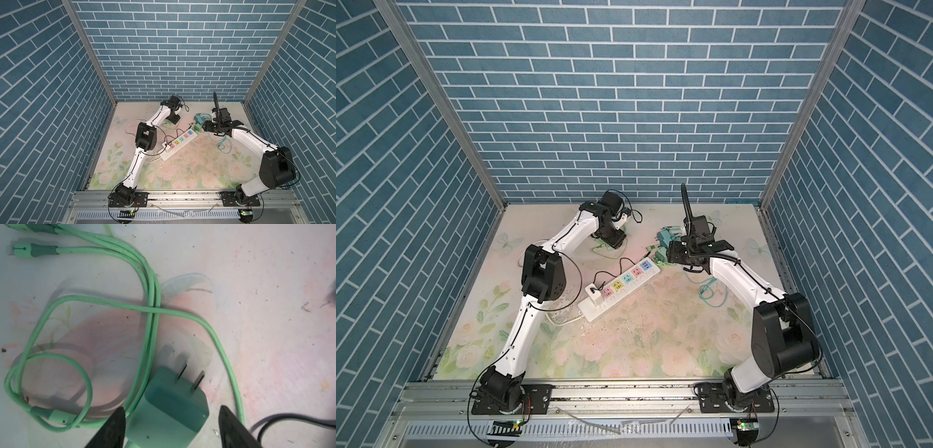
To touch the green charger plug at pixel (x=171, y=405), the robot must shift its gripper 1mm to the right, 2mm up and 4mm forward.
